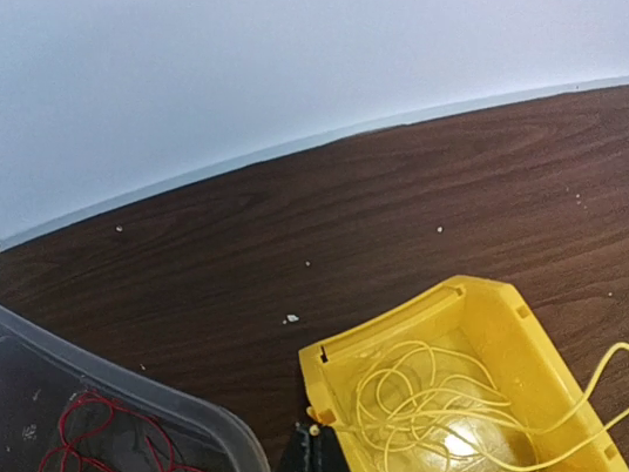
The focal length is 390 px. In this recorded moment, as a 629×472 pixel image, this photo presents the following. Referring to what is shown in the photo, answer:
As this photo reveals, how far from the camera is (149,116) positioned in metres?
0.356

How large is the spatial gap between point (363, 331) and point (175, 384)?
0.149m

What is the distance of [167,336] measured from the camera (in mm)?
297

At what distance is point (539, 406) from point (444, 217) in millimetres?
177

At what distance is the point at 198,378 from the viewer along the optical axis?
0.893 feet

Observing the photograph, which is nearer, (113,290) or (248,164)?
(113,290)

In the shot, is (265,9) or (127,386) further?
(265,9)

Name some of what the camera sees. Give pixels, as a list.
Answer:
- red cable (97, 466)

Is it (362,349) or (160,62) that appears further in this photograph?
(160,62)

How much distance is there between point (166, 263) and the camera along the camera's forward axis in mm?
339

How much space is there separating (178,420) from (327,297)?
176mm

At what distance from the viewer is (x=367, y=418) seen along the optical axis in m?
0.226

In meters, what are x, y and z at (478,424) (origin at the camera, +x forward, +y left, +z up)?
(0.220, -0.106, -0.121)

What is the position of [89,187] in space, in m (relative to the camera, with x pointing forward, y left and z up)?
(0.403, 0.259, 0.057)

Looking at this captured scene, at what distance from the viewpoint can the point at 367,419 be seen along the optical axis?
22.6 centimetres

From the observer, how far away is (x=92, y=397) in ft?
0.867

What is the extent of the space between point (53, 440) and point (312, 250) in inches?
10.86

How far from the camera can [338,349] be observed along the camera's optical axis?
22.9 cm
